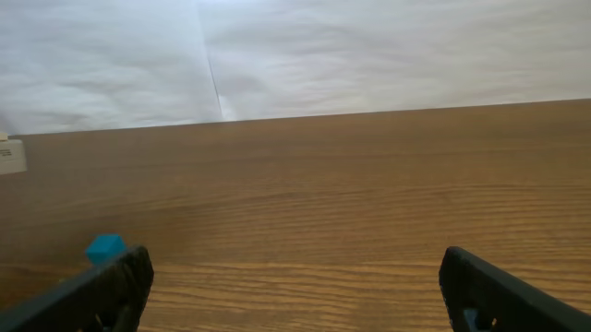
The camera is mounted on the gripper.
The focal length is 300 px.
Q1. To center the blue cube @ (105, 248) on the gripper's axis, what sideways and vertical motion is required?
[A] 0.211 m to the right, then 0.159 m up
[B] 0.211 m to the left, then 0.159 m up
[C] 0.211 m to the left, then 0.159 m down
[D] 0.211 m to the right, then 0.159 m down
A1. [C]

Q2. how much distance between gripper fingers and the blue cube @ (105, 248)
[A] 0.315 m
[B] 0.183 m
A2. [A]

